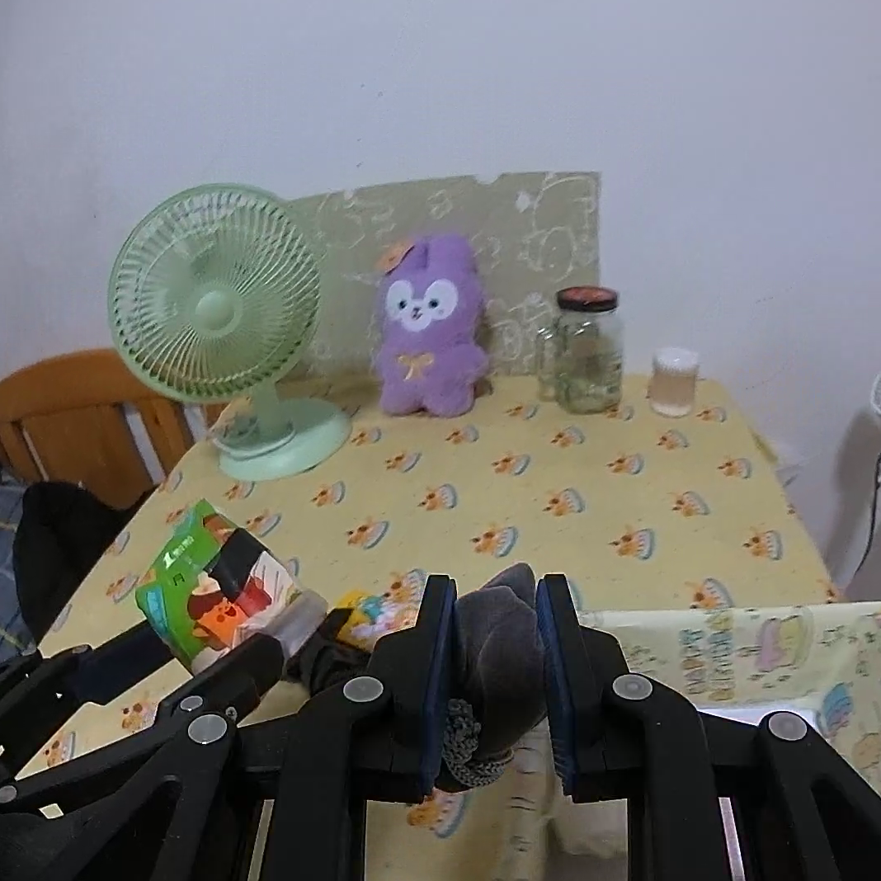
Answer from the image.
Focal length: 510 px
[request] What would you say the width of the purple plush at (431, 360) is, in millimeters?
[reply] 114 mm
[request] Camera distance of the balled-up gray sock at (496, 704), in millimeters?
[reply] 99 mm
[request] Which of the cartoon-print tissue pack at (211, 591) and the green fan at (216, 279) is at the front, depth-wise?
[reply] the cartoon-print tissue pack
